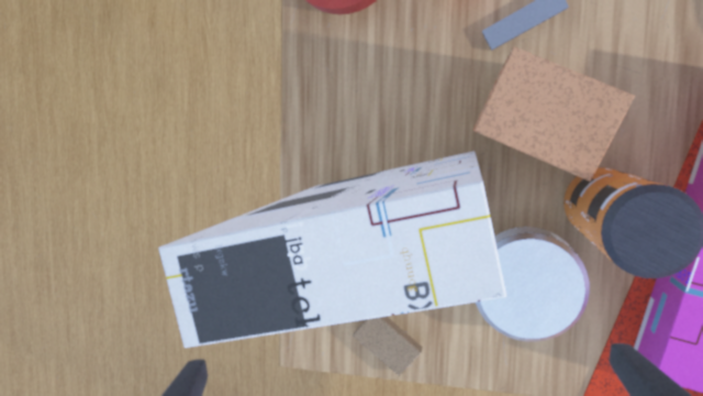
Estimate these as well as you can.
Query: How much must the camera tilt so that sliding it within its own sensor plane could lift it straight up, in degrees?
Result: ~76 degrees
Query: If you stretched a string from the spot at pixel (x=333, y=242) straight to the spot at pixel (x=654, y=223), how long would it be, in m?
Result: ~0.192 m
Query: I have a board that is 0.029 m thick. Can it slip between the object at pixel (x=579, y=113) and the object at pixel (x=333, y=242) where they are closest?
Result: no
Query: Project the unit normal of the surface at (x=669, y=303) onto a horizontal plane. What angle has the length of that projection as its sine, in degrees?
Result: ~90 degrees
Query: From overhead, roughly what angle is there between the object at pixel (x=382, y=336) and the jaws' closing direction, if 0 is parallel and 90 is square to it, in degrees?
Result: ~41 degrees
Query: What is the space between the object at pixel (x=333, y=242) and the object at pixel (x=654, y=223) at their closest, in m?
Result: ~0.059 m
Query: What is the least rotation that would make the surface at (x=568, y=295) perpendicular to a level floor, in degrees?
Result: ~90 degrees
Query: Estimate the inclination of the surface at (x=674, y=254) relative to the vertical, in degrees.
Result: ~90 degrees
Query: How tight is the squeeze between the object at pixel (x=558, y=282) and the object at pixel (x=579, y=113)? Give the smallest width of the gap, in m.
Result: ~0.049 m
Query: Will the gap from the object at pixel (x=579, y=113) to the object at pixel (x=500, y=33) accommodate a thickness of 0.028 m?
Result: no
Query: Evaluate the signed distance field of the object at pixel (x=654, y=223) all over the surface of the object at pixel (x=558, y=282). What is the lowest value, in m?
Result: ~0.013 m
